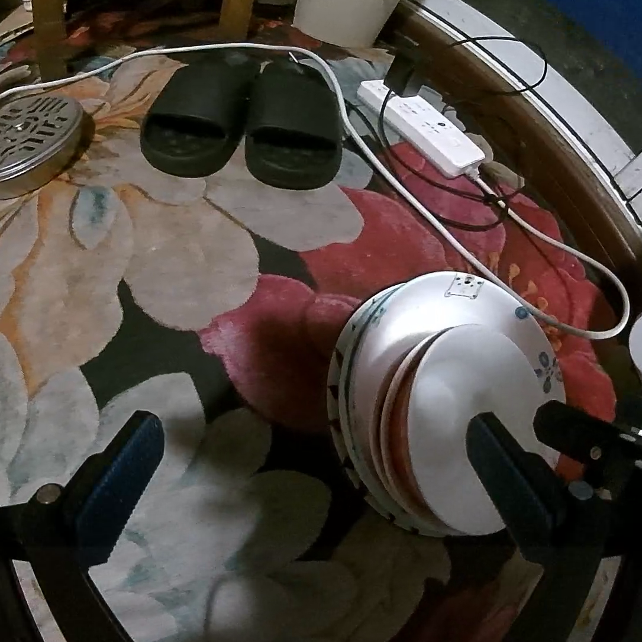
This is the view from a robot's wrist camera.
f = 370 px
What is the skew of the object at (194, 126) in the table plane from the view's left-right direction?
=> 89 degrees
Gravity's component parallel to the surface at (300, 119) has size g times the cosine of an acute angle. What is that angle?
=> 78 degrees
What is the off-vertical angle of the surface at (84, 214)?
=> 90 degrees
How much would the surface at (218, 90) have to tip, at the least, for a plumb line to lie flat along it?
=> 76 degrees
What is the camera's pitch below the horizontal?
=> 61 degrees
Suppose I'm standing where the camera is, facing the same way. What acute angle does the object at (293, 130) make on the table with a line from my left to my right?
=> 85 degrees
